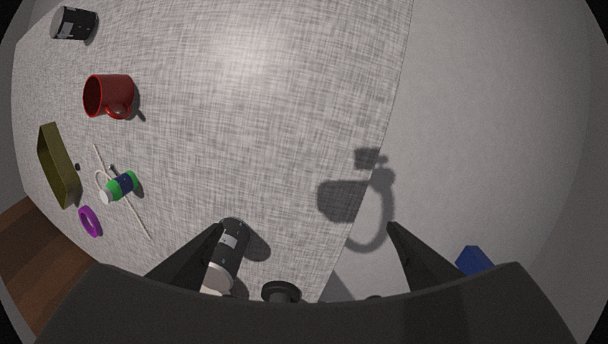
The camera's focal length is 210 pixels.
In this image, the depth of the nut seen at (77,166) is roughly 311 mm.
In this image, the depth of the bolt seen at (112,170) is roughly 312 mm.
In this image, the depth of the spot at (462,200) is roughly 1146 mm.
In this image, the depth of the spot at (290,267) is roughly 391 mm.
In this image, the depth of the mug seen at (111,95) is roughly 212 mm.
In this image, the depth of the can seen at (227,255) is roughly 265 mm.
